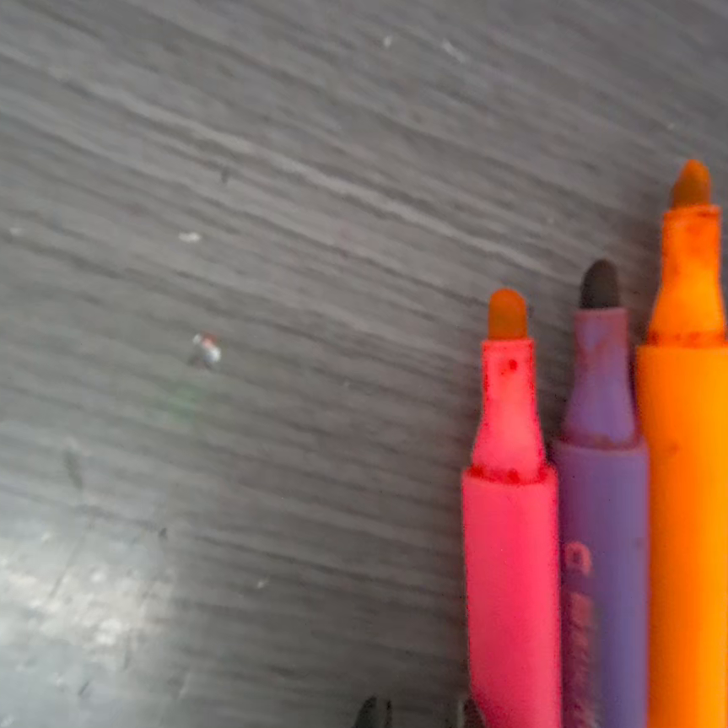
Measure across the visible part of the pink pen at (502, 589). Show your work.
Real size ≈ 1.4 cm
Edge pixels: (467, 591), (559, 588)
Apparent size = √((559 − 467)² + (591 − 588)²) = 92 px
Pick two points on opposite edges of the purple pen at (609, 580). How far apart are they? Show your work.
Real size ≈ 1.3 cm
Edge pixels: (563, 582), (647, 579)
Apparent size = √((647 − 563)² + (582 − 579)²) = 84 px
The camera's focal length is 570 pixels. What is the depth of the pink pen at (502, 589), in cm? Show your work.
Depth = focal length × real size ÷ apparent size = 570 × 1.4 ÷ 92 = 8.7 cm
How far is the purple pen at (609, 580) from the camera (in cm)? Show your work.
Depth = focal length × real size ÷ apparent size = 570 × 1.3 ÷ 84 = 8.8 cm
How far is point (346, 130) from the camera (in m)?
0.083
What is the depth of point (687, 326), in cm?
8.7
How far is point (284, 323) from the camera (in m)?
0.086
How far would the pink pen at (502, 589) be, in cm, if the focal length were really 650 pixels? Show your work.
Depth = focal length × real size ÷ apparent size = 650 × 1.4 ÷ 92 = 9.9 cm
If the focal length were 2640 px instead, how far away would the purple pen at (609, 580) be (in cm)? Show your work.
Depth = focal length × real size ÷ apparent size = 2640 × 1.3 ÷ 84 = 40.9 cm
